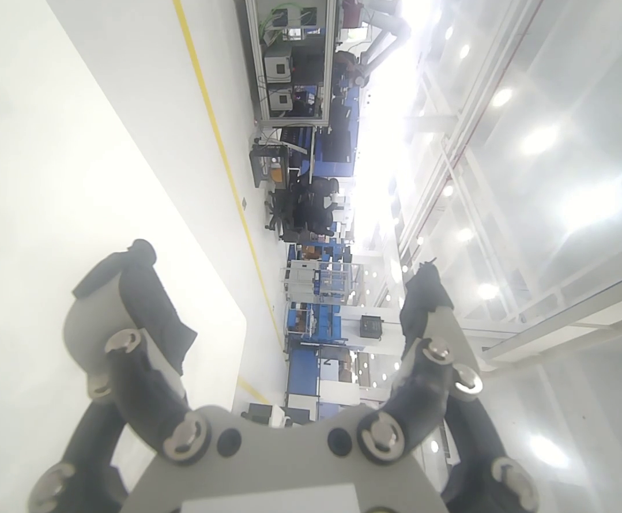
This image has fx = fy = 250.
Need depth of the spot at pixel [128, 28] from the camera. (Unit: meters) Approximately 1.125 meters
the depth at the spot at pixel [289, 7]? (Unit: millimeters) Approximately 2397 millimeters
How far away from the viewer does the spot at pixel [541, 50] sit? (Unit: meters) Approximately 4.538 meters
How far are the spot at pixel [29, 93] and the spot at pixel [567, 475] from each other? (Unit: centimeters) Approximately 602.5 centimeters
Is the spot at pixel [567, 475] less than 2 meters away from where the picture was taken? No
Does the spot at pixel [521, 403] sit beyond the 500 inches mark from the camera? No
